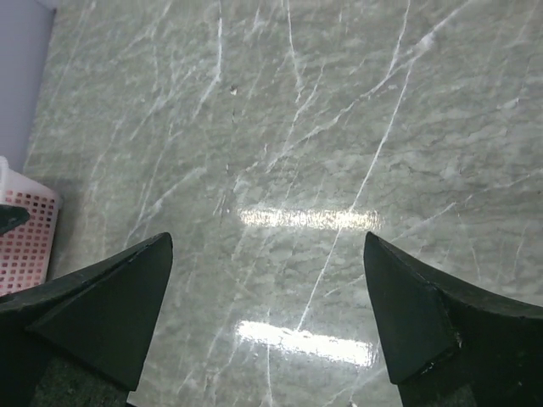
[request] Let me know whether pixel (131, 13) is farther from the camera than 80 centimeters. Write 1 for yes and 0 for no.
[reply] 0
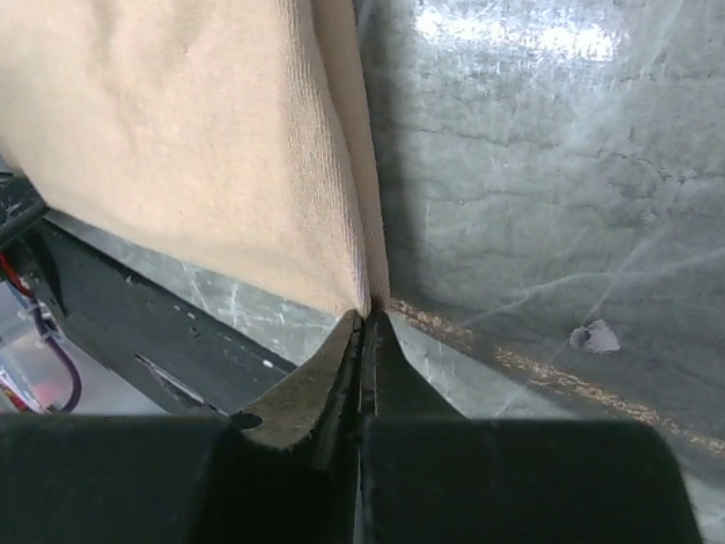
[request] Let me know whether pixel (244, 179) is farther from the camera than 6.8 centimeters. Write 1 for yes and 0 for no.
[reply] 1
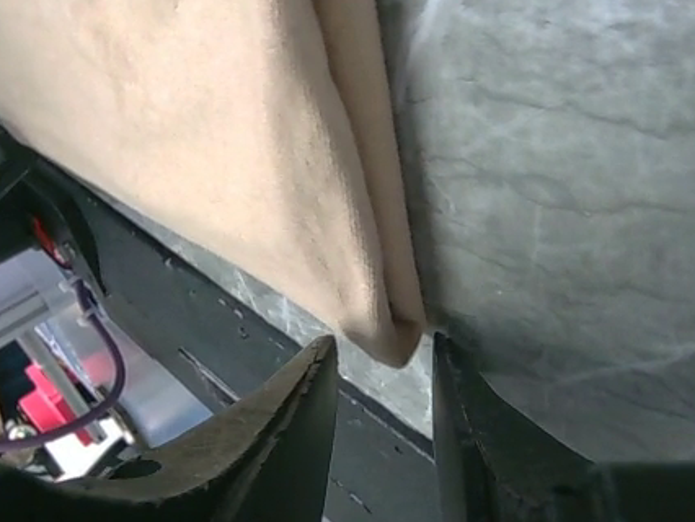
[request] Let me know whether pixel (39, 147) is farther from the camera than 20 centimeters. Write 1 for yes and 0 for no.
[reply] 1
